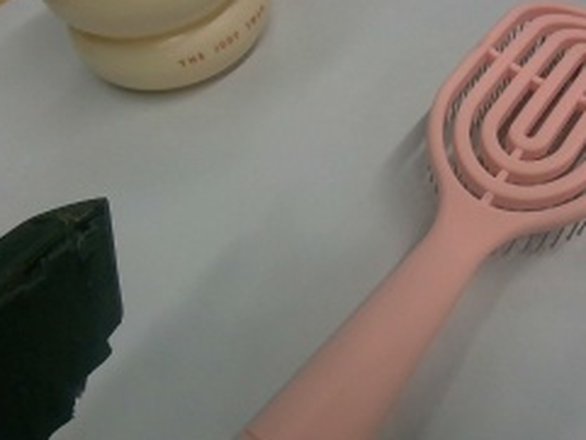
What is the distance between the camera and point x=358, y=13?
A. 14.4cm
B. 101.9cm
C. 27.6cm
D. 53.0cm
C
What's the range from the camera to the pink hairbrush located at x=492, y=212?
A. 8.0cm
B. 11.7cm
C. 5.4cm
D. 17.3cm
D
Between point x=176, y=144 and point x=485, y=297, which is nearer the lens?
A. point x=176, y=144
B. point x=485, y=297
B
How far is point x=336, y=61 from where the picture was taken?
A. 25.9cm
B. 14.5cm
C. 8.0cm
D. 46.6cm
A
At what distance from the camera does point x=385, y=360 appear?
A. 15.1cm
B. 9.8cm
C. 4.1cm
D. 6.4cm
A
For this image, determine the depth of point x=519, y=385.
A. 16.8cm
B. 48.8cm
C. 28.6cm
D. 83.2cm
A
